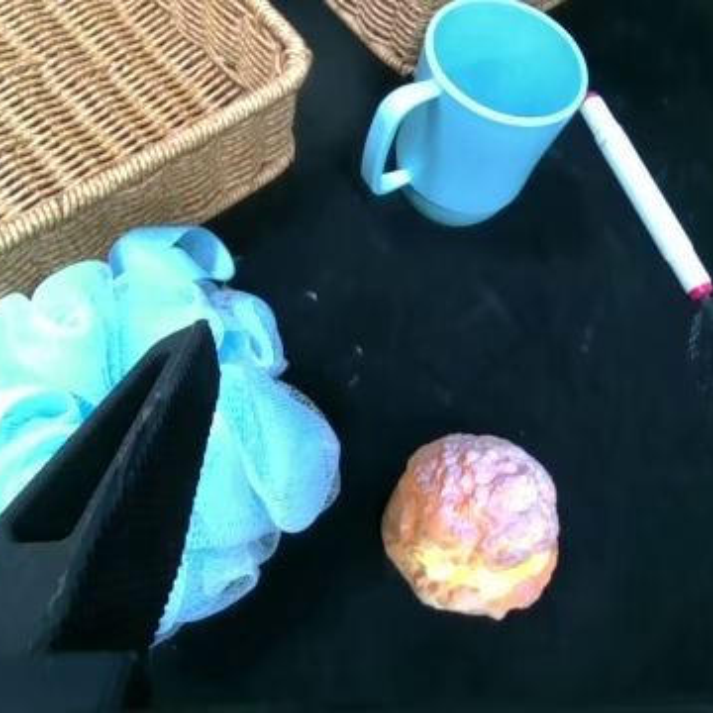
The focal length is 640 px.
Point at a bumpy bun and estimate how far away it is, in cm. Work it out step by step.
Position in the image: (468, 521)
Edges: (464, 612), (478, 436)
Span in pixels = sqrt((478 - 464)^2 + (612 - 436)^2) = 177 px
Actual span ≈ 7.2 cm
Depth = focal length * actual span / span in pixels = 640 * 7.2 / 177 = 26.0 cm
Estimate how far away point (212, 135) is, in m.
0.277
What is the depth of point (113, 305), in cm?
20.3
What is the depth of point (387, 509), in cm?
28.8
